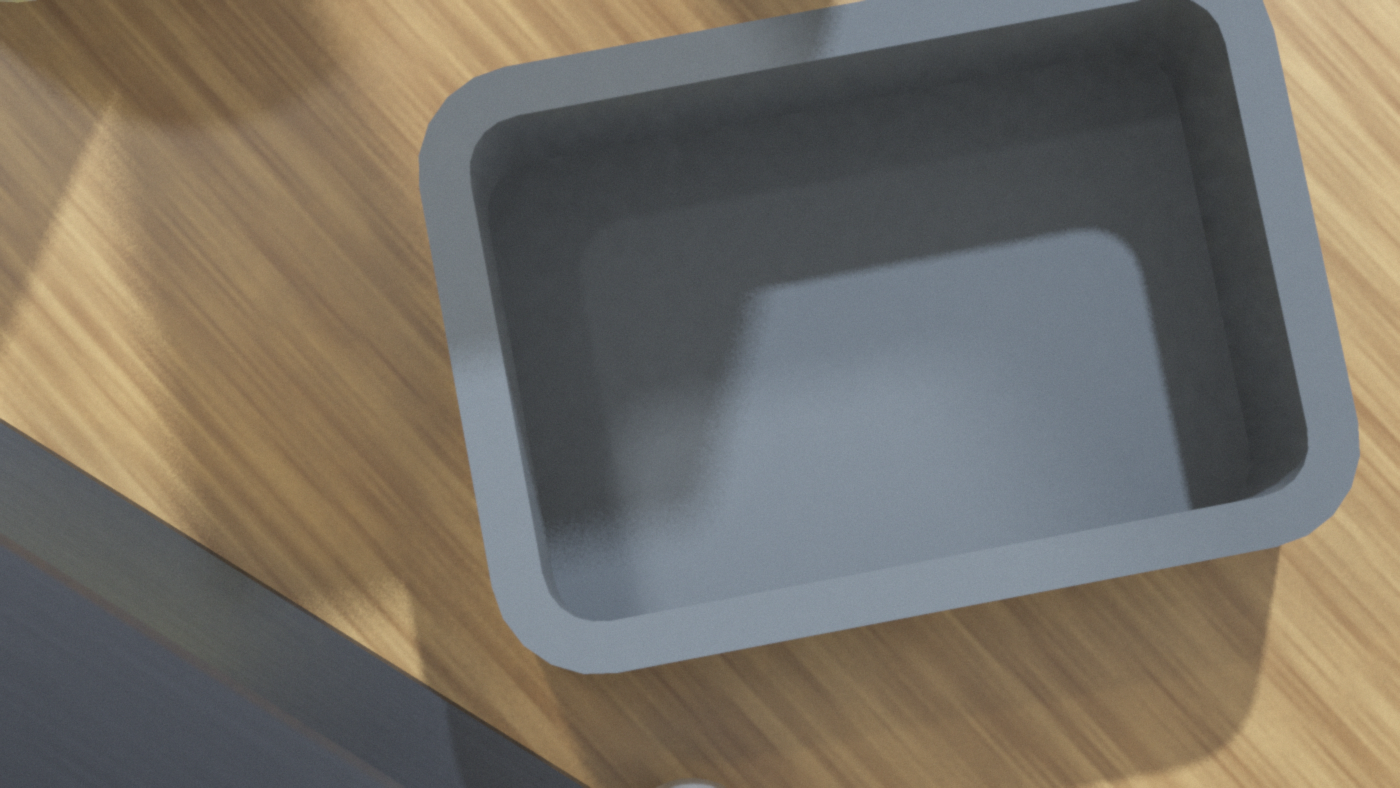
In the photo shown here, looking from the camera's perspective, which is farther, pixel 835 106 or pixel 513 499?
pixel 835 106

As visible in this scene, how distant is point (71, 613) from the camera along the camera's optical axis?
235mm

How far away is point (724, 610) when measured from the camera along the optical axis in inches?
13.54

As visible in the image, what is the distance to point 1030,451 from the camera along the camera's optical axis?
381 millimetres

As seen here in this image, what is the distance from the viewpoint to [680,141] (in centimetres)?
38.5

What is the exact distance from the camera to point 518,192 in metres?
0.384

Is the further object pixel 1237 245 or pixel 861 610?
pixel 1237 245

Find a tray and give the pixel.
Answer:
[880, 317]

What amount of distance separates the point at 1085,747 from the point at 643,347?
89mm

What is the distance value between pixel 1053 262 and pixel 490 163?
0.086 metres

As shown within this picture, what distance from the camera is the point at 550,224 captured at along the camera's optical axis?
1.259 feet

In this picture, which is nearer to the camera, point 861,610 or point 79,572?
point 861,610

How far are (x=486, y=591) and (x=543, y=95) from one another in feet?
0.256

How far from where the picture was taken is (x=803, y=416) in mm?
381

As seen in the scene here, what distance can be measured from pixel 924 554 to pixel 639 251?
0.204 ft

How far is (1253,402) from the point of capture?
37.4 centimetres

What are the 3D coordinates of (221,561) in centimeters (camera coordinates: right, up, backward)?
(-7.0, -2.4, -37.3)

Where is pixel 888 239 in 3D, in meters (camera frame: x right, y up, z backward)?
(0.028, 0.023, -0.384)
